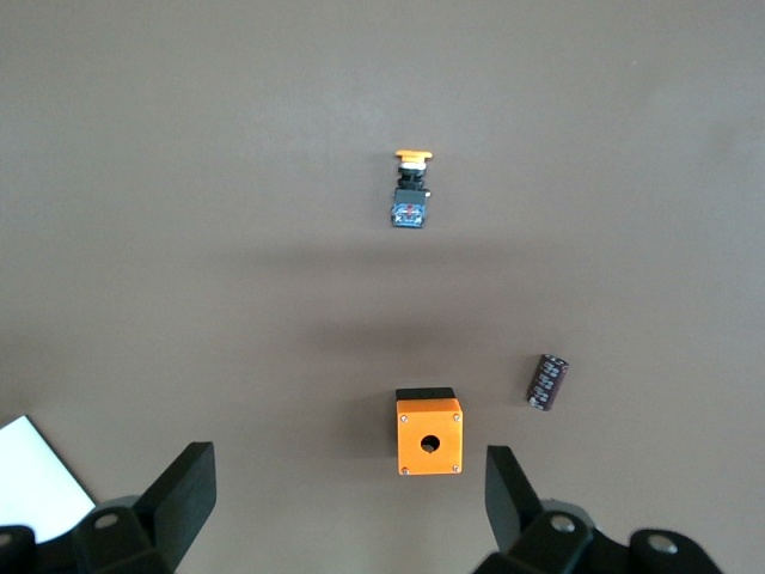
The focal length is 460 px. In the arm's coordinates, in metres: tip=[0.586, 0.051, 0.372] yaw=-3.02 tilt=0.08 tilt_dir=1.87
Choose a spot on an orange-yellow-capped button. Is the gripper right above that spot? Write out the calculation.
Orange-yellow-capped button: pixel (409, 197)
Where the gripper would land: (367, 275)
Gap right in the image ~ 0.045 m
Gap up in the image ~ 0.088 m
Image right, in the arm's axes = (cos(yaw), sin(yaw)) = (cos(-3.02), sin(-3.02)) = (-0.993, -0.121)
Image up, in the arm's axes = (-sin(yaw), cos(yaw)) = (0.121, -0.993)
Move = gap right * image right + gap up * image up = 0.045 * (-0.993, -0.121) + 0.088 * (0.121, -0.993) = (-0.034, -0.093) m
New position = tip + move = (0.586, 0.051) + (-0.034, -0.093) = (0.552, -0.042) m
Length of the move = sqrt((-0.034)**2 + (-0.093)**2) = 0.099 m
Lined up (within 0.02 m)? 0.099 >= 0.02, so no
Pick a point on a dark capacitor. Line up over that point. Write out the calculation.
Dark capacitor: pixel (546, 384)
Where the gripper would land: (367, 275)
Gap right in the image ~ 0.210 m
Gap up in the image ~ -0.130 m
Image right, in the arm's axes = (cos(yaw), sin(yaw)) = (cos(-3.02), sin(-3.02)) = (-0.993, -0.121)
Image up, in the arm's axes = (-sin(yaw), cos(yaw)) = (0.121, -0.993)
Move = gap right * image right + gap up * image up = 0.210 * (-0.993, -0.121) + (-0.130) * (0.121, -0.993) = (-0.224, 0.104) m
New position = tip + move = (0.586, 0.051) + (-0.224, 0.104) = (0.362, 0.155) m
Length of the move = sqrt((-0.224)**2 + 0.104**2) = 0.247 m
Lined up before moving (within 0.02 m)? 0.247 >= 0.02, so no
